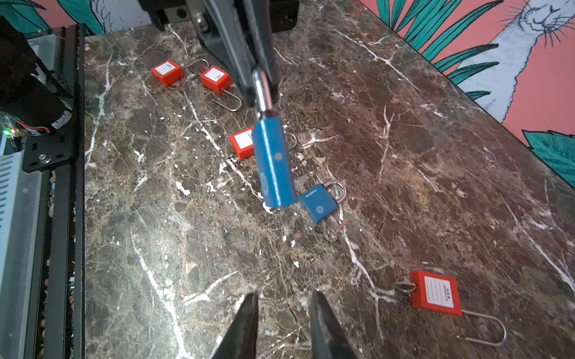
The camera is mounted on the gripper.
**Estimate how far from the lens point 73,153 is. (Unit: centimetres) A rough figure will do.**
Maybe 33 centimetres.

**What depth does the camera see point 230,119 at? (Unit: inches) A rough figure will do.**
Somewhere near 15 inches.

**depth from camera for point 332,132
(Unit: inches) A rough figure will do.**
The camera is 15 inches from point 332,132.

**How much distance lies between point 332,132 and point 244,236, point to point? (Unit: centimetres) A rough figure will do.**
23 centimetres

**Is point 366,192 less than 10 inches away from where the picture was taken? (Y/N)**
N

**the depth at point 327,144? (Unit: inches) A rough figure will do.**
14 inches or so.

